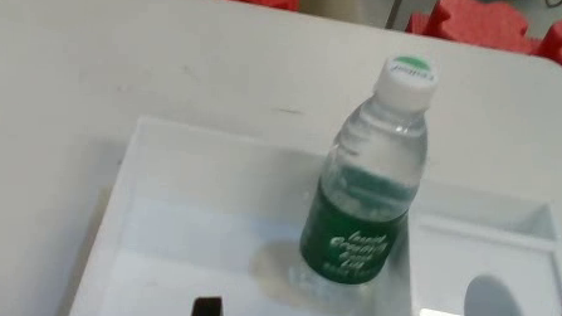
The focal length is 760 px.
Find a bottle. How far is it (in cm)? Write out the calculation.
Position in the image: (372, 169)
Edges: (329, 154), (418, 184)
Apparent span = √((418 − 329)² + (184 − 154)²) = 94 px
Actual span ≈ 5.7 cm
Depth = focal length × actual span ÷ apparent span = 760 × 5.7 ÷ 94 = 46.1 cm
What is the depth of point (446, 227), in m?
0.505
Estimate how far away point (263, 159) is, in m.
0.542
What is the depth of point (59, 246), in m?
0.542
